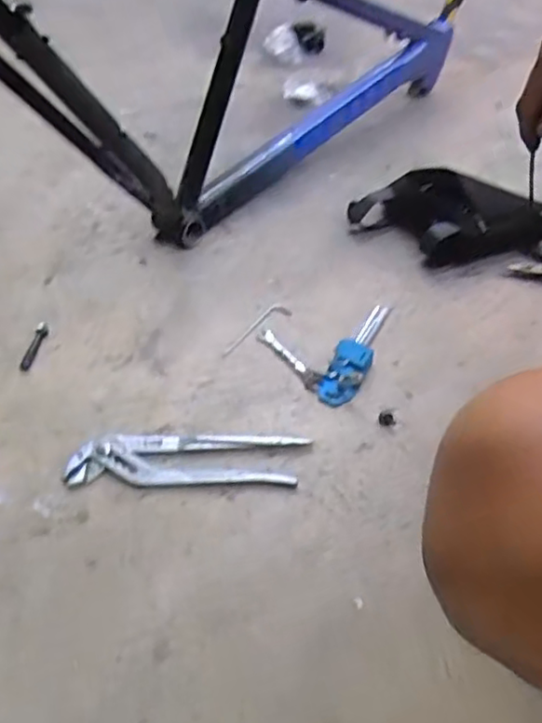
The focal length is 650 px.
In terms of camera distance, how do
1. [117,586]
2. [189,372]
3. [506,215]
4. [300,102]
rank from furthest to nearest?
[300,102], [506,215], [189,372], [117,586]

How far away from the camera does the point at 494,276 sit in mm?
902

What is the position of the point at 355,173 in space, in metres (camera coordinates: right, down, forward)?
(0.138, -0.307, 1.056)

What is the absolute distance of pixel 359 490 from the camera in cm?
65.9

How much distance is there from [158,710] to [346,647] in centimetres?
15.8

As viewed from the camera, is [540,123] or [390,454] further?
[390,454]

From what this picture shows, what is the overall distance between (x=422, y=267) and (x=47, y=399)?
1.733 ft

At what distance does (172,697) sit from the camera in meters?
0.53

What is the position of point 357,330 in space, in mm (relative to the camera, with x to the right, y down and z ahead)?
(107, -38, 802)

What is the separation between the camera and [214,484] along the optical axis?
2.177 ft

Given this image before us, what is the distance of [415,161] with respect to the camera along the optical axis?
111.6 cm

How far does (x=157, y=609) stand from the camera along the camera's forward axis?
57.8 cm

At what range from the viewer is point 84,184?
102.8cm

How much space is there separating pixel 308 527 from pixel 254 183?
577 mm

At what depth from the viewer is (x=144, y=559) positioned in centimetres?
61.4

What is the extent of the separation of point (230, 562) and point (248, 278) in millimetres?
398

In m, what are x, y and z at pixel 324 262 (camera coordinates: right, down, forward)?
(0.076, -0.140, 0.916)

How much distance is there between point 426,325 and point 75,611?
0.52m

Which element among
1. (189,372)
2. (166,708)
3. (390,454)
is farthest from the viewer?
(189,372)

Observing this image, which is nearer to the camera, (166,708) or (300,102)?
(166,708)

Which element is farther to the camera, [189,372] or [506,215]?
[506,215]

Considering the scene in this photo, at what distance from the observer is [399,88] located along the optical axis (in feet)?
4.08

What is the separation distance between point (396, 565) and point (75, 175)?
776 mm
